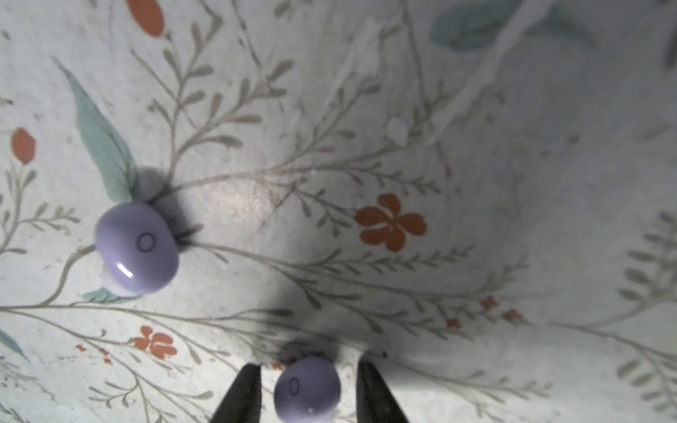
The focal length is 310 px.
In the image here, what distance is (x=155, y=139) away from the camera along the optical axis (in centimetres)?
6.7

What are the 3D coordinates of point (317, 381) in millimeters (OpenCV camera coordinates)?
(-6, 43, 86)

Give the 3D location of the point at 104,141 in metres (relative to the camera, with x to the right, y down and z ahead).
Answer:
(-0.055, -0.015, 0.068)

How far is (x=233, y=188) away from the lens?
0.07 meters

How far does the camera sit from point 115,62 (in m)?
0.06

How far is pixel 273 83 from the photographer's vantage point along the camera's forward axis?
2.33 inches

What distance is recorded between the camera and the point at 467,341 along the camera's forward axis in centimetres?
8.6

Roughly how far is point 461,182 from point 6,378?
0.20 meters

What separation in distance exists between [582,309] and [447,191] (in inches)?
1.68

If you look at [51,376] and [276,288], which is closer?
[276,288]

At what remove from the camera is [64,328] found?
0.10 m

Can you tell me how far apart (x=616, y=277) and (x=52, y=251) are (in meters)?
0.14

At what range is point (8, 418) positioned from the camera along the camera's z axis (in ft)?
0.48

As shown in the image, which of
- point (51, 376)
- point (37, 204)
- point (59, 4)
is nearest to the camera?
point (59, 4)

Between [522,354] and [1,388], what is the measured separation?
21.2 centimetres

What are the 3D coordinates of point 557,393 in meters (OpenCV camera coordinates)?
(0.059, 0.046, 0.091)

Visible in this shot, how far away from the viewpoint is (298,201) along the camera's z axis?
71 millimetres

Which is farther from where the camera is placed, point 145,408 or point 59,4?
point 145,408

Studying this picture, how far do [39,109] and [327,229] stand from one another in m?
0.07

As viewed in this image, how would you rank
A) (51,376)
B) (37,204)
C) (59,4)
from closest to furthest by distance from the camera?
(59,4)
(37,204)
(51,376)

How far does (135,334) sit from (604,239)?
0.429 feet

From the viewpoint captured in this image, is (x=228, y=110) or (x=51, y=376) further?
(x=51, y=376)

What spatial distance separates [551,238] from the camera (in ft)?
0.23
